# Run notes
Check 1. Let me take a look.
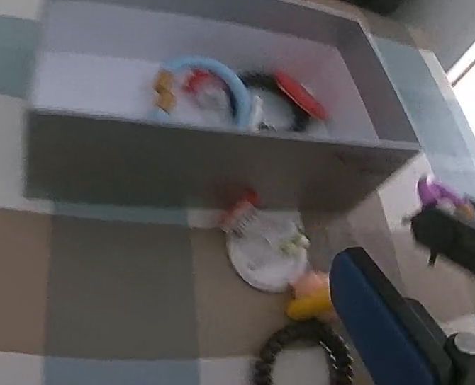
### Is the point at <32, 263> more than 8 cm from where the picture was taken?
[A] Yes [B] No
A

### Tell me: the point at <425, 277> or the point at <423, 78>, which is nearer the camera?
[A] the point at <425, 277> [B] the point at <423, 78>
A

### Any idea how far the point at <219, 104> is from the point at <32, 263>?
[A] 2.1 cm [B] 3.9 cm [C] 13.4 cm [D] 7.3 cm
C

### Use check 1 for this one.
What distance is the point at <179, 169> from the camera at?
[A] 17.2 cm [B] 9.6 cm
A

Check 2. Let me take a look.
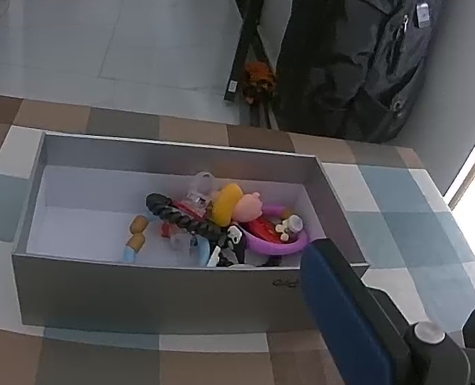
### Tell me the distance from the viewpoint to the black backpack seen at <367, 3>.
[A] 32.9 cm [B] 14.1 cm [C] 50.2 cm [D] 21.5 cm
C

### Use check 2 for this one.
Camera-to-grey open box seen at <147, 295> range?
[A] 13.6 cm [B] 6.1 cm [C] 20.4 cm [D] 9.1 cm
C

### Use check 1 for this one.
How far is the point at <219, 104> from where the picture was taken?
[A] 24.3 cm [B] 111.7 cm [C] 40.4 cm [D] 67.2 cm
A

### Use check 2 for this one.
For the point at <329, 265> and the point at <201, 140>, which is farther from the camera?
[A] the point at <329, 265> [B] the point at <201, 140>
B

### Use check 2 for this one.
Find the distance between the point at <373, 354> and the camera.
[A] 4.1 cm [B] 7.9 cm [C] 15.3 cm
B

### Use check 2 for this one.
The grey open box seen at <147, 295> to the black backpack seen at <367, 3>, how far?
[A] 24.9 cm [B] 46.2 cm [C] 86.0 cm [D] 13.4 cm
B

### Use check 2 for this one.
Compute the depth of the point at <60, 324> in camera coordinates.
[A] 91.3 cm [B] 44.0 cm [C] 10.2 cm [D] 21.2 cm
D

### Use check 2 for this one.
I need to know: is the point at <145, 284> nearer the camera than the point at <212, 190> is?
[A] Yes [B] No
A

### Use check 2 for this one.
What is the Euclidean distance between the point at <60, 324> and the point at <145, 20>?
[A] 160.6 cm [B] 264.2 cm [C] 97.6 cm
A

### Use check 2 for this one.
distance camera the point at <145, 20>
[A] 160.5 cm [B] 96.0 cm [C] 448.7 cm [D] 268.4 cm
A

